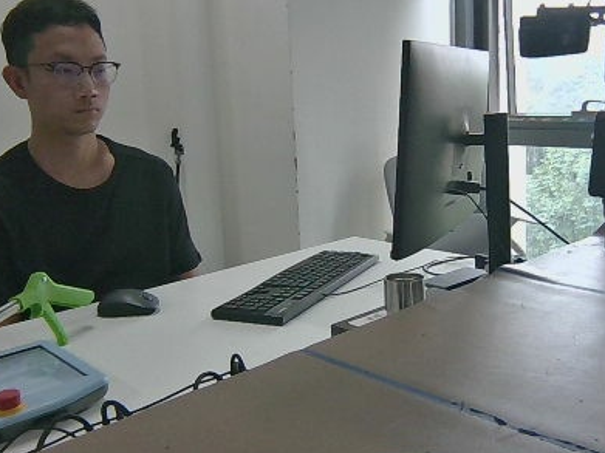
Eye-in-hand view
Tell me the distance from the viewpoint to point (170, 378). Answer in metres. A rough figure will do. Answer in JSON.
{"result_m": 1.02}
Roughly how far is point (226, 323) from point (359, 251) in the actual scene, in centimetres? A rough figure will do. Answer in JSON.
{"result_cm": 53}
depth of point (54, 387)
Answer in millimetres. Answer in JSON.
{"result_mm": 952}
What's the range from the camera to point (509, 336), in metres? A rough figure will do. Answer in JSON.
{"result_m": 0.81}
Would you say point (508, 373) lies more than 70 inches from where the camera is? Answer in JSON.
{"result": false}
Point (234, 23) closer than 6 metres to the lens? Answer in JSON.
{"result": true}
